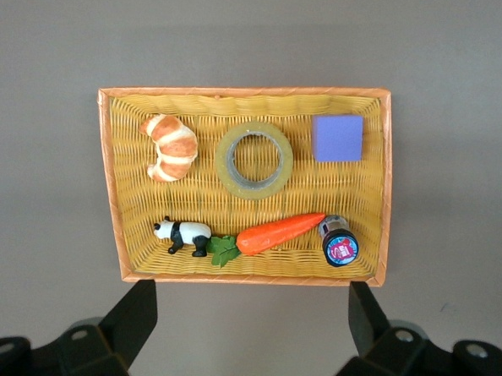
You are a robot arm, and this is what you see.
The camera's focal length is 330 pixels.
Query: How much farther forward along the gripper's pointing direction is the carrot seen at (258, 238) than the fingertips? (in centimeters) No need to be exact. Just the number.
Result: 33
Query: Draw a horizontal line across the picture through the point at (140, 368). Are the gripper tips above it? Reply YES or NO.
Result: YES
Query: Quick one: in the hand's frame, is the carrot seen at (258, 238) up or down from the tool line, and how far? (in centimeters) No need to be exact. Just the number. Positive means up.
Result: -6
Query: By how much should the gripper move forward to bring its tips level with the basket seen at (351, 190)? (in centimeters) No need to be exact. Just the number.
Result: 35
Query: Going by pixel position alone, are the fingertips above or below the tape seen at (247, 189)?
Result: below
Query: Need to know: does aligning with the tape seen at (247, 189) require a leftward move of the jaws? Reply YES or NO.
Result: YES
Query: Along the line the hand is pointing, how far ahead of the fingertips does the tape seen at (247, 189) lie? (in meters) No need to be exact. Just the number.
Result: 0.31
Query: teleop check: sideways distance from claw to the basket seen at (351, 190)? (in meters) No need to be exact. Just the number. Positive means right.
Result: +0.13
